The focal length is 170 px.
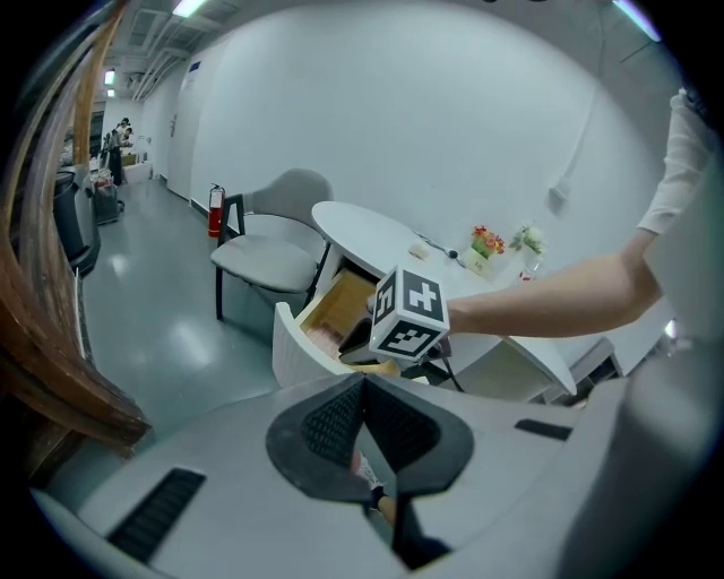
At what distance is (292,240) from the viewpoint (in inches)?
44.03

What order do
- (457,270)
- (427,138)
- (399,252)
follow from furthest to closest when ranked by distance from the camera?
(427,138)
(457,270)
(399,252)

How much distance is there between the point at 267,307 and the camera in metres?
1.021

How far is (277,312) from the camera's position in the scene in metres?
0.221

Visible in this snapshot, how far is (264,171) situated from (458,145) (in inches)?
47.47

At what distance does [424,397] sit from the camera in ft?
0.239

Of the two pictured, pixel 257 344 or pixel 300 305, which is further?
pixel 300 305

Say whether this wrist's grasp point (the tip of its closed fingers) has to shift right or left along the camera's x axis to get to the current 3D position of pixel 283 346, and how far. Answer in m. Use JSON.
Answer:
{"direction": "left", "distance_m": 0.119}

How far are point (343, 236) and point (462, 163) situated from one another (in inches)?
28.33

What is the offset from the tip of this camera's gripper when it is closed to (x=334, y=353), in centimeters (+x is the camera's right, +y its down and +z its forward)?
(-7.0, 10.3, 28.2)

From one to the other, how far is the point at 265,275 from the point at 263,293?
576 mm

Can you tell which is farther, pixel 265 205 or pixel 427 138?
pixel 265 205

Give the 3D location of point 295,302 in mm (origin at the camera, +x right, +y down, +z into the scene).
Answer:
(-452, 101, 1154)

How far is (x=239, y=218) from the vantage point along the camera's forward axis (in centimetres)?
70.2

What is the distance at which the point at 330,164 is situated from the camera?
80.8cm

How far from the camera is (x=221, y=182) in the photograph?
1165 millimetres

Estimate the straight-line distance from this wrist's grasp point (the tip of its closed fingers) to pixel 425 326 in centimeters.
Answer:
7.4

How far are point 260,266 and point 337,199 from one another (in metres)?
0.549

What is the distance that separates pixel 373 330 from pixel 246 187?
1.535m

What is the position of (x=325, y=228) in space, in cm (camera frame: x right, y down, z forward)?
(-7.1, -12.0, 33.1)

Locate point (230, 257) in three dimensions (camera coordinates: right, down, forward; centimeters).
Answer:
(-53.1, -12.7, 59.5)

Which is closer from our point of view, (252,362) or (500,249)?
(500,249)

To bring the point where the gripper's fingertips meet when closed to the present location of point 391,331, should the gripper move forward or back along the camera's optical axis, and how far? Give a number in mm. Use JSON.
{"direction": "forward", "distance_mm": 52}

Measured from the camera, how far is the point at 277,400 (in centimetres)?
6.9

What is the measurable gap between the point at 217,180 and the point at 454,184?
1.928m

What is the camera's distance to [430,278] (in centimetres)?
19.0

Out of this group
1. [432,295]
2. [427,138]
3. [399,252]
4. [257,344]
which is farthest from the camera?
[257,344]
